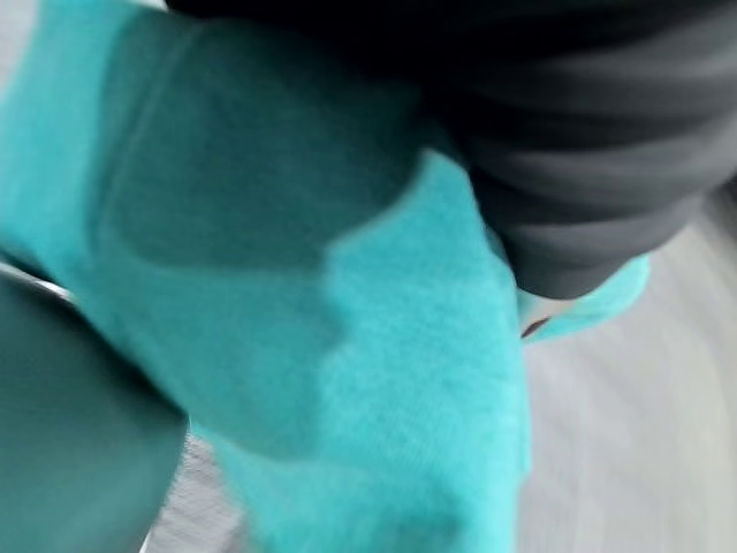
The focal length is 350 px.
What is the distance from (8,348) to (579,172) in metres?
0.134

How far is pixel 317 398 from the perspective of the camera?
66 millimetres

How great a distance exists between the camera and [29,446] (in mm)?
69

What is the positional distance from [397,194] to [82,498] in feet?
0.277

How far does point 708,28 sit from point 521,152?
27 millimetres

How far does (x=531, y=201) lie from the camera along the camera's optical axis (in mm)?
68

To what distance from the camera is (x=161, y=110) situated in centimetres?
6.3

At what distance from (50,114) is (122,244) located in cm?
3.2

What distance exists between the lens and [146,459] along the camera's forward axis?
79 mm

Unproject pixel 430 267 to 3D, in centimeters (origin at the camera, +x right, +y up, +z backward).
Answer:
(1.0, 0.4, -6.5)

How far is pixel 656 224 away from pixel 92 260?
0.114 m

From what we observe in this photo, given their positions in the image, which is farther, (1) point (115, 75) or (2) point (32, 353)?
(2) point (32, 353)

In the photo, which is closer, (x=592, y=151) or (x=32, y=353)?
(x=592, y=151)

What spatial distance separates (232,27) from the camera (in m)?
0.060

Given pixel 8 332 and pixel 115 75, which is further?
pixel 8 332

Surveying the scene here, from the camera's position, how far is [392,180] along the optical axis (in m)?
0.062

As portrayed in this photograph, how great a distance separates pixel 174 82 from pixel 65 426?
0.072 meters

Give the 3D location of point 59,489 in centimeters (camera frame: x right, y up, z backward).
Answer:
(-6.1, -3.9, -6.6)

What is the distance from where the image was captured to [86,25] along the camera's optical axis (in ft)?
0.211

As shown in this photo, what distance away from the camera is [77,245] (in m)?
0.071

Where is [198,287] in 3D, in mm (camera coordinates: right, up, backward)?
(-35, 0, -68)
